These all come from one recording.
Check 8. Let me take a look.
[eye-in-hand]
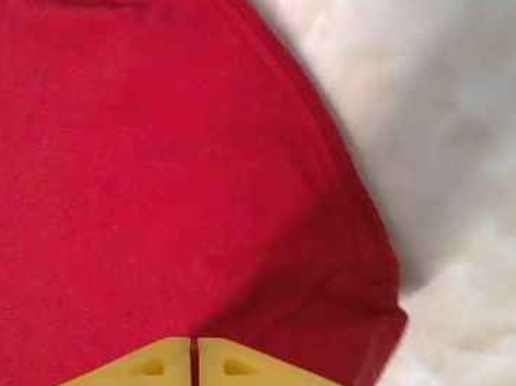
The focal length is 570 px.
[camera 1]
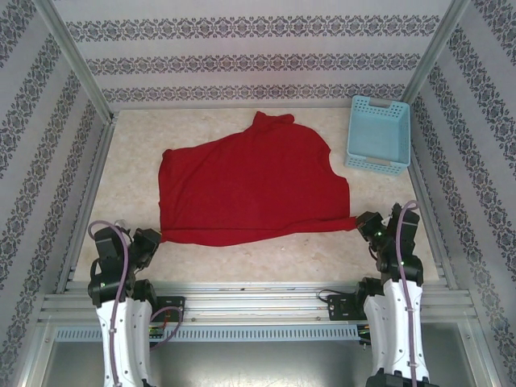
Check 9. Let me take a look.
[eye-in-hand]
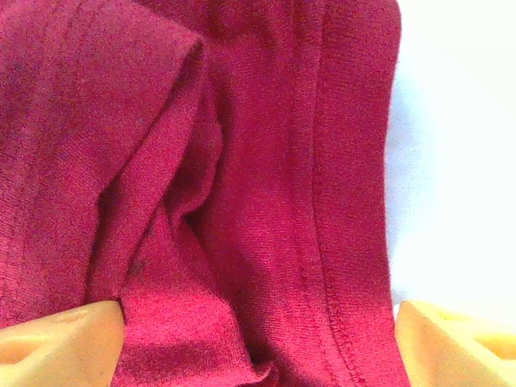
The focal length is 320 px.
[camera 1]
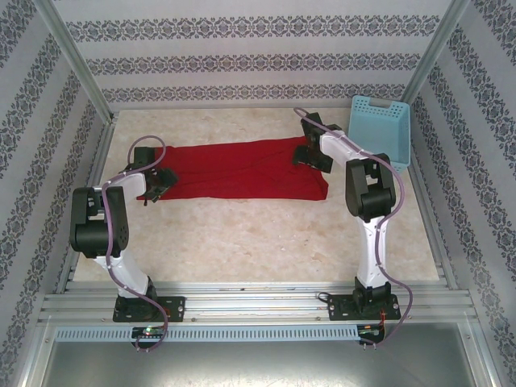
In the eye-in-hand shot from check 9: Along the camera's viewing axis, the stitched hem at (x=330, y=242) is 3.5 in out.
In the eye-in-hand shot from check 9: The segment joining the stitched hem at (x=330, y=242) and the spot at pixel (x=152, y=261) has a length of 2.0 in.
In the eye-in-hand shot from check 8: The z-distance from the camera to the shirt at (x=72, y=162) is 12.2 in.
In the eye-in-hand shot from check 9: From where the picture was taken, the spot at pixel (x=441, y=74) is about 3.4 in away.
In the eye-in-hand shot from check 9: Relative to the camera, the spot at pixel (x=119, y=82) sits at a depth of 3.0 in.
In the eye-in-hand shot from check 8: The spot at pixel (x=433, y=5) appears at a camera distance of 7.8 in.
